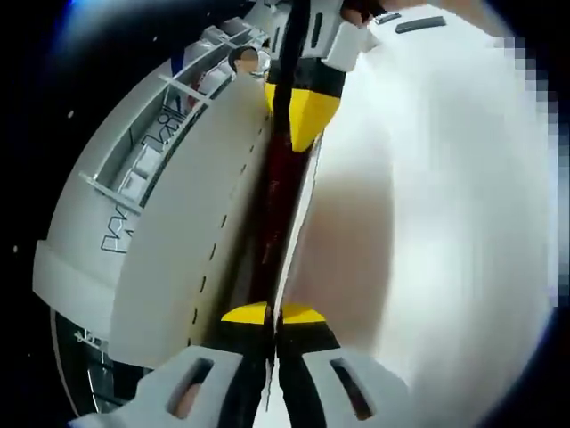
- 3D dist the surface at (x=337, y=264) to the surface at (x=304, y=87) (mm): 164
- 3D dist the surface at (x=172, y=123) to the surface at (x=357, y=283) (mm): 2923
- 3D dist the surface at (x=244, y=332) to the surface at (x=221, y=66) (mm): 3138
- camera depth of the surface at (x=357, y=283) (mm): 158
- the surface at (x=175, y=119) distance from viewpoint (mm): 2186
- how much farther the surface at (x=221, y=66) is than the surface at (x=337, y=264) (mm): 1869
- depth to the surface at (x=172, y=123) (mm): 2158
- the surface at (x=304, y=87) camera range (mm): 101
